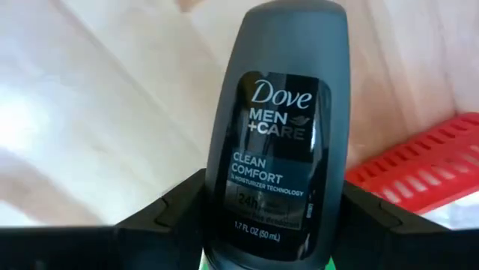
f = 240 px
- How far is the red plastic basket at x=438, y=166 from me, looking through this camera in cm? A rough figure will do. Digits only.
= 13
